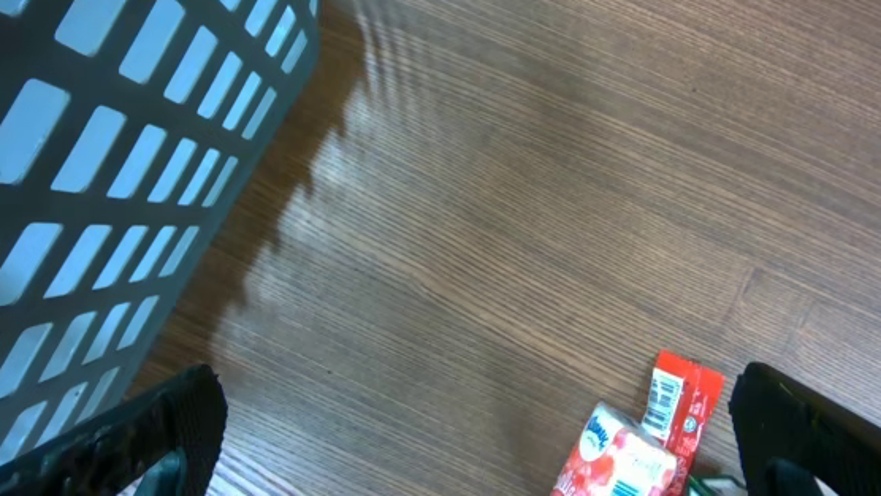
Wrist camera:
Prompt: How far in front of the end effector tip, along its axis, is the red stick packet at 686,387?
Response: ~133 millimetres

Prompt: How far laterally do the gripper fingers have to travel to be aligned with the red stick packet at 686,387?
Response: right by 109 millimetres

